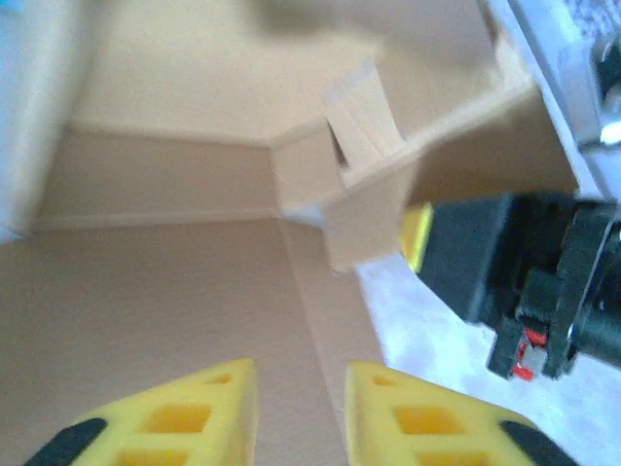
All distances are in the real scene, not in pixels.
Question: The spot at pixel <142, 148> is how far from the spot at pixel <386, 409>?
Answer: 21.4 cm

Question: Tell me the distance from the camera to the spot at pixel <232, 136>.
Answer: 25.9 cm

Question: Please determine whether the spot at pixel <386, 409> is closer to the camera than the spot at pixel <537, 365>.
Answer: yes

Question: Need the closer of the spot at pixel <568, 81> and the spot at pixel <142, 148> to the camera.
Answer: the spot at pixel <568, 81>

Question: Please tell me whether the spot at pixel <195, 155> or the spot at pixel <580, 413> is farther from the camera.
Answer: the spot at pixel <580, 413>

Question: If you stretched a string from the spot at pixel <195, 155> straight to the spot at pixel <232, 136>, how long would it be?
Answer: 2.7 cm

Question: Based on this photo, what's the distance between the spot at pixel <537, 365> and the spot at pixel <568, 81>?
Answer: 10.7 cm

